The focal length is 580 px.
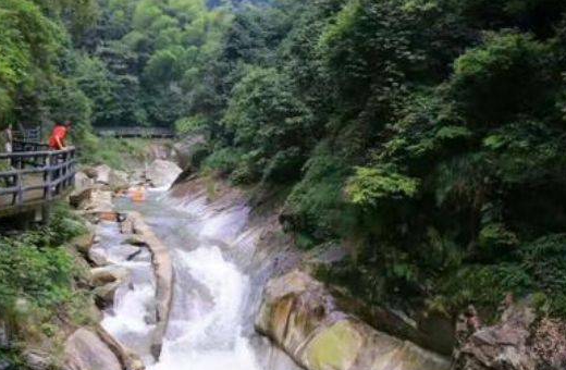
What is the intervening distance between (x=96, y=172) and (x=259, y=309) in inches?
940

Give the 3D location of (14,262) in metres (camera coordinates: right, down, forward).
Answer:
(-3.07, 0.89, 6.64)

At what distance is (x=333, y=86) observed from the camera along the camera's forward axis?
13.9 m

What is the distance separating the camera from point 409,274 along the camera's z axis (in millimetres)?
9925

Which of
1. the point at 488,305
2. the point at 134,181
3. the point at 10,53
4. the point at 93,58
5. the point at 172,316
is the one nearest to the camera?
the point at 488,305

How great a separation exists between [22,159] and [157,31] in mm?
48241

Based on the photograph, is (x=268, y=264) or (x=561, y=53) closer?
(x=561, y=53)

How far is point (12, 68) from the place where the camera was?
11.2m

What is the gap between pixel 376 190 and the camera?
989 cm

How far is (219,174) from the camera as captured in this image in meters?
25.4

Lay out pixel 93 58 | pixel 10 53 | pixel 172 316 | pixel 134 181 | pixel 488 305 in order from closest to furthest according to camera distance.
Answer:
pixel 488 305 < pixel 10 53 < pixel 172 316 < pixel 134 181 < pixel 93 58

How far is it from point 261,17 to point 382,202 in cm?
2434

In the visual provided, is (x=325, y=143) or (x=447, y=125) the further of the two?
(x=325, y=143)

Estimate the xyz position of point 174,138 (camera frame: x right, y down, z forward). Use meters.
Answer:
(-9.13, -3.90, 49.27)

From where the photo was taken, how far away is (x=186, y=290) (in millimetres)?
14375

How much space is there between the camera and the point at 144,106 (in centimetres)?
5216

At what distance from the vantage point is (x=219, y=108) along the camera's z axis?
99.0 ft

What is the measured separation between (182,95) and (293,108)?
35959 mm

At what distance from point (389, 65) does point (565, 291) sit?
5.54 meters

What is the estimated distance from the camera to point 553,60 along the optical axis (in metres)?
9.43

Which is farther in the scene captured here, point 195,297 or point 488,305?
point 195,297

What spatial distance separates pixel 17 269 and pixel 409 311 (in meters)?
6.33

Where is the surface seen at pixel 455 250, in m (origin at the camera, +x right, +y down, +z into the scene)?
(2.84, 1.08, 9.61)
